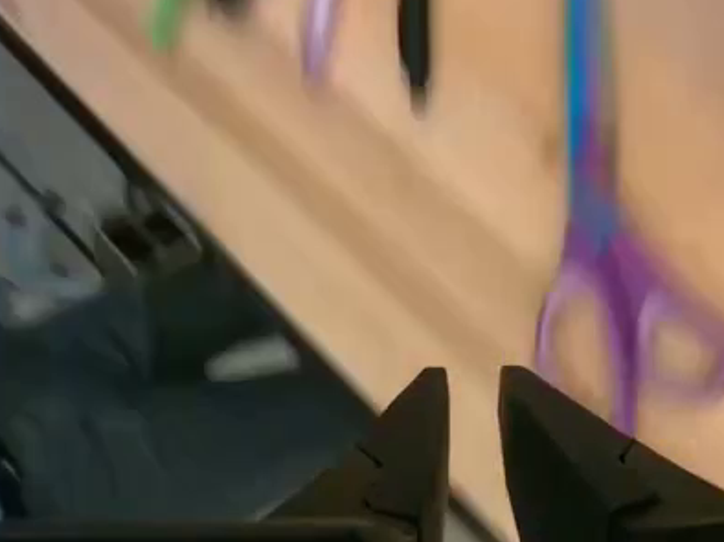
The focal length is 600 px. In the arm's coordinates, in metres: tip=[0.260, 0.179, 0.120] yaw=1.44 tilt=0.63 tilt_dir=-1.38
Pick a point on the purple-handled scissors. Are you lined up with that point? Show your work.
Purple-handled scissors: pixel (609, 265)
Going straight down, the gripper lands at: (683, 191)
Error right in the image ≈ -0.020 m
Error up in the image ≈ -0.034 m
Image right, in the arm's axes = (cos(yaw), sin(yaw)) = (cos(1.44), sin(1.44)) = (0.130, 0.991)
Image up, in the arm's axes = (-sin(yaw), cos(yaw)) = (-0.991, 0.130)
Move = error right × image right + error up × image up = -0.020 × (0.130, 0.991) + (-0.034) × (-0.991, 0.130) = (0.031, -0.024) m
Target = tip + move = (0.260, 0.179) + (0.031, -0.024) = (0.291, 0.155) m
Distance to move = √(0.031² + (-0.024)²) = 0.039 m
Lined up (within 0.02 m)? 0.039 ≥ 0.02, so no
